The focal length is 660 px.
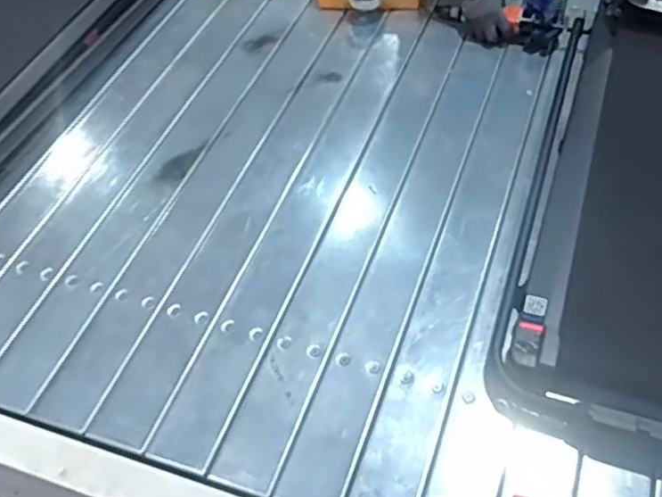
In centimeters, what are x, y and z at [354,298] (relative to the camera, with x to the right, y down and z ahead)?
(4.1, 8.6, 115.1)

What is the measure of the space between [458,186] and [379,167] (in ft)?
0.539

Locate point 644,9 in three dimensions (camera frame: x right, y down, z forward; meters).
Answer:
(0.682, -0.521, 1.375)

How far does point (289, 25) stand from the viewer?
161.7cm

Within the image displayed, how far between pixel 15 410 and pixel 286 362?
42.1 centimetres

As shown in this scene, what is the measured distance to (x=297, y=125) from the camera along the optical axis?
4.629 feet

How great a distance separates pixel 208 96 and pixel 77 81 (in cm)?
29.3

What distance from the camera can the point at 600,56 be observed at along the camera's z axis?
1.365m

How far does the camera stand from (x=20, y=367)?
1139 millimetres

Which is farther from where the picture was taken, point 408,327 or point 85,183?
point 85,183

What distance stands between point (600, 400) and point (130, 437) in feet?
2.290

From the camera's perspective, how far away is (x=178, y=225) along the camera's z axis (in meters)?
1.293

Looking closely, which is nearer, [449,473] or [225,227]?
[449,473]

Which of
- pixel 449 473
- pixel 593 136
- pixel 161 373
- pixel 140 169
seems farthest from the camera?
pixel 140 169

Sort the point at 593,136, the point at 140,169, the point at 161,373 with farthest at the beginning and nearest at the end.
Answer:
the point at 140,169 → the point at 593,136 → the point at 161,373

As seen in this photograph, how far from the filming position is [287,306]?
1.151m

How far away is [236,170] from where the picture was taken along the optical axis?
1356 mm

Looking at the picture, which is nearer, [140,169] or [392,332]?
[392,332]

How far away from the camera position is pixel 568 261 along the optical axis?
42.02 inches

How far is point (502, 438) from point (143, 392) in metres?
0.558

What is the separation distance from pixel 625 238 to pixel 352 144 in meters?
0.564

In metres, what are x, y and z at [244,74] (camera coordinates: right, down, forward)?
(-0.194, -0.396, 1.532)

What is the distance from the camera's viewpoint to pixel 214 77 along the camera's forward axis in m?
1.533
